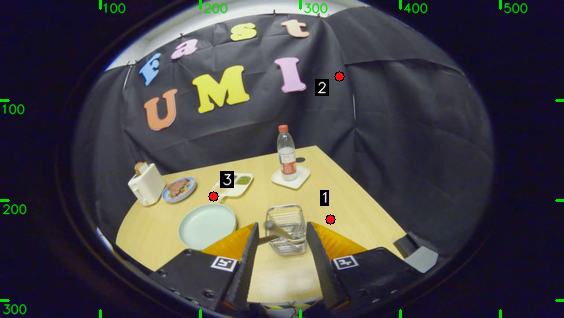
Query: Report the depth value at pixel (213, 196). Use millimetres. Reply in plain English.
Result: Depth: 498 millimetres.
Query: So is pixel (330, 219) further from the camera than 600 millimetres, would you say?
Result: No
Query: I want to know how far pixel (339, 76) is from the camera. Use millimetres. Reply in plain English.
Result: Somewhere near 751 millimetres.
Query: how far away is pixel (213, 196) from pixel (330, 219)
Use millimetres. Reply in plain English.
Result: Just about 441 millimetres.
